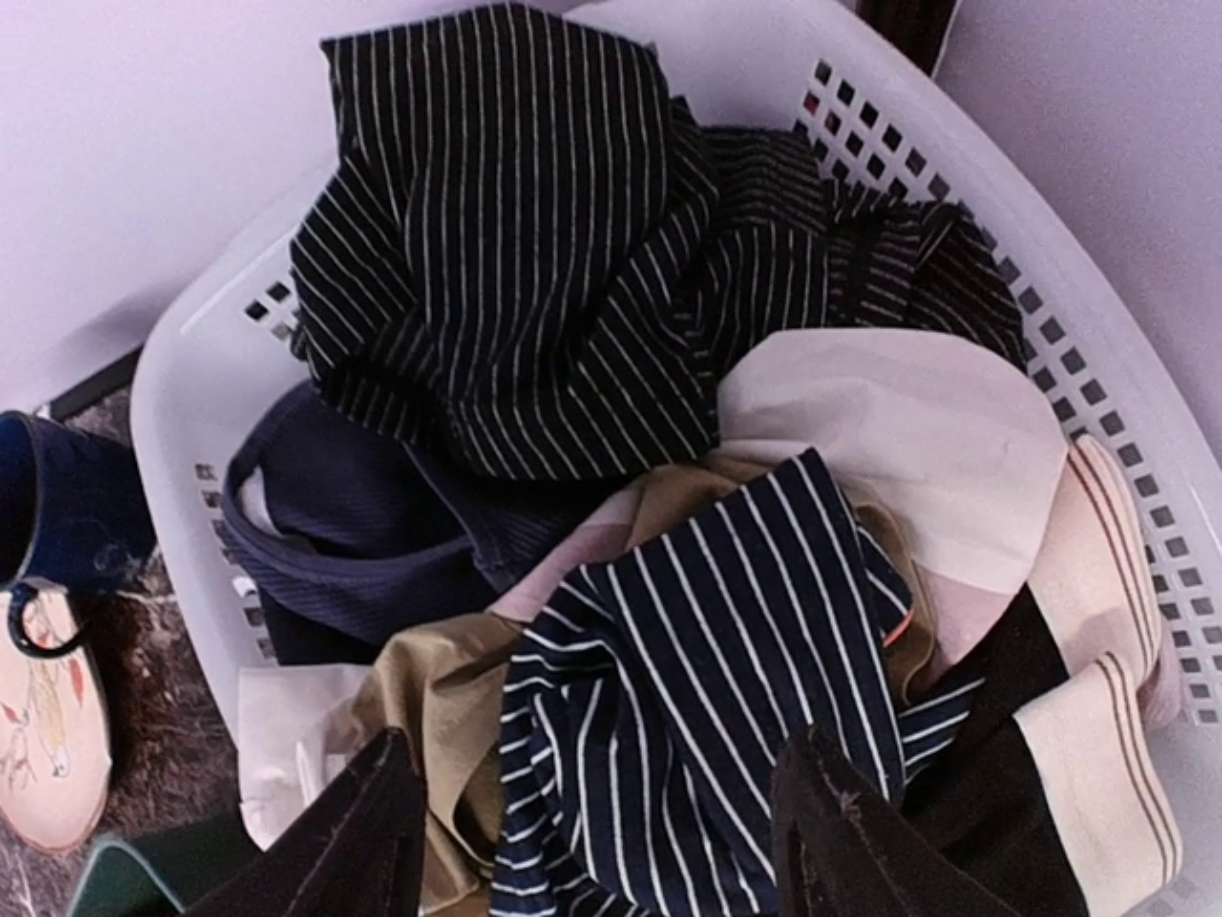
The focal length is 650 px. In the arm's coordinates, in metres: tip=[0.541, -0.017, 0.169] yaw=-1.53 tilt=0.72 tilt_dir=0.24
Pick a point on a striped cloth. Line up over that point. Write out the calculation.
Striped cloth: pixel (673, 663)
Going straight down, the gripper lands at: (621, 756)
Gap right in the image ~ 0.010 m
Gap up in the image ~ 0.019 m
Image right, in the arm's axes = (cos(yaw), sin(yaw)) = (cos(-1.53), sin(-1.53)) = (0.041, -0.999)
Image up, in the arm's axes = (-sin(yaw), cos(yaw)) = (0.999, 0.041)
Move = gap right * image right + gap up * image up = 0.010 * (0.041, -0.999) + 0.019 * (0.999, 0.041) = (0.019, -0.009) m
New position = tip + move = (0.541, -0.017) + (0.019, -0.009) = (0.560, -0.026) m
Distance to move = sqrt(0.019**2 + (-0.009)**2) = 0.021 m
Lined up before the move (within 0.02 m)? 0.021 >= 0.02, so no
